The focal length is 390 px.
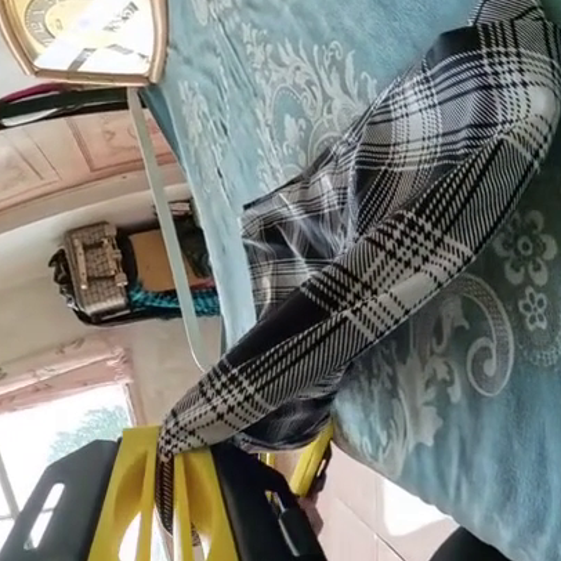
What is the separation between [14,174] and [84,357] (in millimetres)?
1862

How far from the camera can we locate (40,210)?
7.086 feet

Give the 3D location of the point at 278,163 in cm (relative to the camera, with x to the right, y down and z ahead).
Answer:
(0.3, -15.9, 54.6)

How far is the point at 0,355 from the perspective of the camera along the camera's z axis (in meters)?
2.879

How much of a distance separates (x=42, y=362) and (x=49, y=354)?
0.099 meters

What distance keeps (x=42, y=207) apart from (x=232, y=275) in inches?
73.06

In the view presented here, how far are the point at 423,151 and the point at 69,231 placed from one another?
2696 millimetres

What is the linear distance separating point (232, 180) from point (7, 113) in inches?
40.81

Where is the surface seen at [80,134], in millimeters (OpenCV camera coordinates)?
(-847, -745, 1679)

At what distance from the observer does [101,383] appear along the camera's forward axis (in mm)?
3085

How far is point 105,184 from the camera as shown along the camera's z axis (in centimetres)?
227.0

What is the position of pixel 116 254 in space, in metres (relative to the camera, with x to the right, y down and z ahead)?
(-1.048, -0.214, 2.477)

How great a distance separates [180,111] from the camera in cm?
103.8

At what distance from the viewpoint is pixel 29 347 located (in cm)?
296.9

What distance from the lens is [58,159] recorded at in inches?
71.37

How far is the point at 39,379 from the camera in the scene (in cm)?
293.0

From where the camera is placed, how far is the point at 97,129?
1687 millimetres
